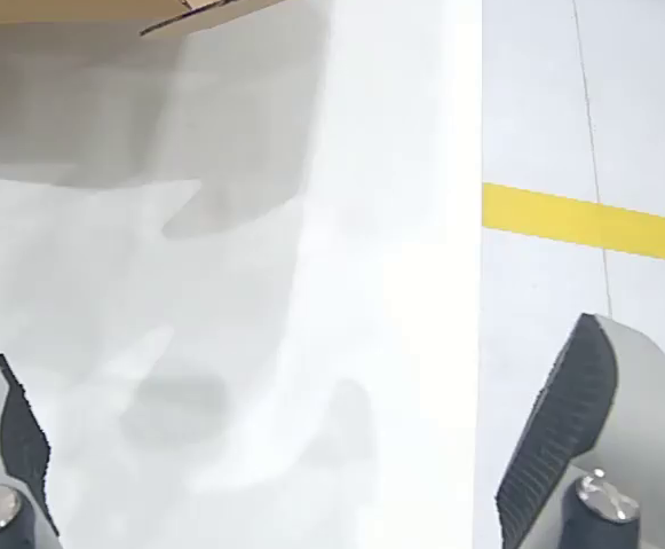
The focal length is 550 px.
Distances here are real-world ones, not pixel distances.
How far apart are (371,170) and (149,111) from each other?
4.42 inches

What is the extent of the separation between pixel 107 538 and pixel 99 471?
0.080ft

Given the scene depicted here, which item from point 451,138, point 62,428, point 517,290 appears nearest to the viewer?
point 62,428

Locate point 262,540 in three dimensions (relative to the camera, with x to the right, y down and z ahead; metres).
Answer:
(-0.026, 0.104, 0.207)

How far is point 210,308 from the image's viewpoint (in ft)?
0.780

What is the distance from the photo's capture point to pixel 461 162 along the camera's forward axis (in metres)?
0.281

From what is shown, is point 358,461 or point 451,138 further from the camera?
point 451,138

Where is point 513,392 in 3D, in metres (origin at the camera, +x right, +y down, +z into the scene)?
(0.230, 0.155, 0.686)

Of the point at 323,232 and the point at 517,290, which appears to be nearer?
the point at 323,232

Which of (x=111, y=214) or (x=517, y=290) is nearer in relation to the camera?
(x=111, y=214)

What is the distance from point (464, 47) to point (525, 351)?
49.2 cm

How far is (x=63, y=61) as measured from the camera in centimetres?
27.3

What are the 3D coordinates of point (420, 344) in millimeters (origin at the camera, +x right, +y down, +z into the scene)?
(40, 34, 242)

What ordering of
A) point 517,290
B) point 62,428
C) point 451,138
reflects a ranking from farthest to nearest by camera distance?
point 517,290
point 451,138
point 62,428

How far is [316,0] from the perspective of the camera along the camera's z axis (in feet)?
1.014

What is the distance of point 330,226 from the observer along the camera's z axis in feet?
0.851

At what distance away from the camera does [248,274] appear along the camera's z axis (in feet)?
0.805

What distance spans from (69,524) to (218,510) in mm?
56

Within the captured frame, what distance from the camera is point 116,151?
0.259 metres

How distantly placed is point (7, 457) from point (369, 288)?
0.178m

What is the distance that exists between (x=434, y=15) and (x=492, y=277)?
47.7cm

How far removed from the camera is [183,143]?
265 millimetres

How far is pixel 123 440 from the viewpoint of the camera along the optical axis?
8.43 inches
